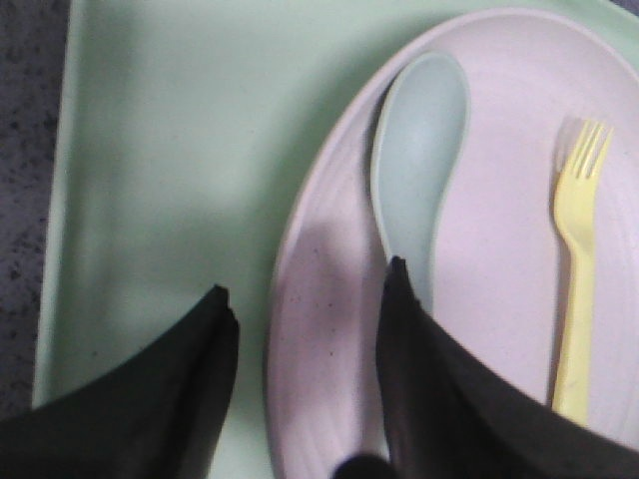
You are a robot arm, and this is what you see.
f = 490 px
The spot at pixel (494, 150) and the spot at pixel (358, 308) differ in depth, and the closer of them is the spot at pixel (358, 308).
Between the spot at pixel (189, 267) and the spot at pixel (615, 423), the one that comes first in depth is the spot at pixel (189, 267).
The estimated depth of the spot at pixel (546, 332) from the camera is 213 mm.
